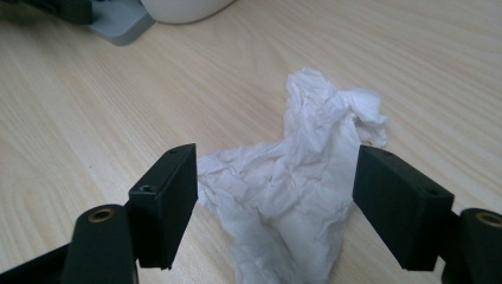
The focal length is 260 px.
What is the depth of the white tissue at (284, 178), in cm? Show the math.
True size ~ 8.1 cm
Edge pixels: (220, 151), (350, 206)
Size in pixels = sqrt((350 - 220)**2 + (206 - 151)**2) = 141 px
Depth = focal length * true size / size in pixels = 260 * 8.1 / 141 = 14.9 cm
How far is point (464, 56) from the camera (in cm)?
17.2
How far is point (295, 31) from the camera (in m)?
0.195
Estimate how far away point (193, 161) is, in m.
0.092
